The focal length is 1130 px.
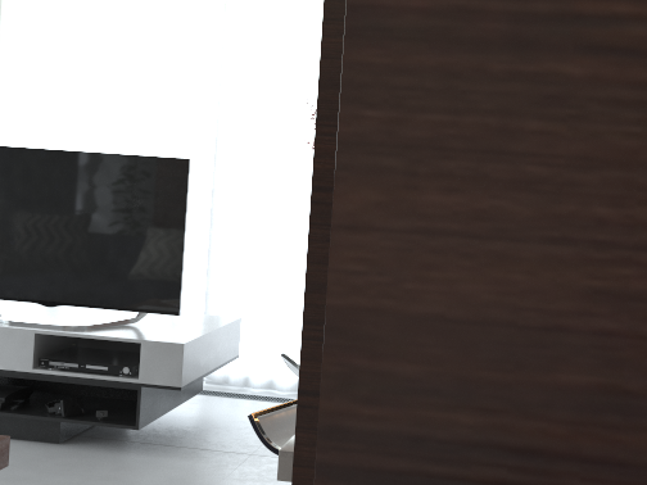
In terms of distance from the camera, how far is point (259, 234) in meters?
6.43

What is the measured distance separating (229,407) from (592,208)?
5.65 m

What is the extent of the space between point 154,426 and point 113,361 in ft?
1.95

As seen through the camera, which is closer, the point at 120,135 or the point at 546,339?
the point at 546,339

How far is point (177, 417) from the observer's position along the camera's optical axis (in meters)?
5.75

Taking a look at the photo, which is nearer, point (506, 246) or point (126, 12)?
point (506, 246)

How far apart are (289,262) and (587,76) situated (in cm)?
595

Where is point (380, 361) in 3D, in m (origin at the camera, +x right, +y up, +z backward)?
(0.03, -0.05, -0.50)

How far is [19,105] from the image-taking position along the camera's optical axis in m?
6.69

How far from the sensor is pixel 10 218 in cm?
528

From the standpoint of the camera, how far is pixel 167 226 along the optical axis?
5.12 m

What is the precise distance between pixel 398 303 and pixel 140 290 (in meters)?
4.76

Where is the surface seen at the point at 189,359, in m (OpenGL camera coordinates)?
(-0.58, -0.51, -5.01)

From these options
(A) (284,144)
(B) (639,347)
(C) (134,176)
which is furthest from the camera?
(A) (284,144)

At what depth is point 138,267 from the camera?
516cm

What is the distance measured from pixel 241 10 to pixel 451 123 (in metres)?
6.03

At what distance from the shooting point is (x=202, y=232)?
21.4ft

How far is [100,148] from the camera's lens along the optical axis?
657 centimetres

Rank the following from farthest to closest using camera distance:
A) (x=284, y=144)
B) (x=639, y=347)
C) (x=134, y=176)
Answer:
(x=284, y=144) → (x=134, y=176) → (x=639, y=347)

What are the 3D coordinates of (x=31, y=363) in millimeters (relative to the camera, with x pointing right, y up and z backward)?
(-1266, -522, -5072)

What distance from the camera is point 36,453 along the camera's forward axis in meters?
4.97

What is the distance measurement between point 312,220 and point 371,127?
1742 mm
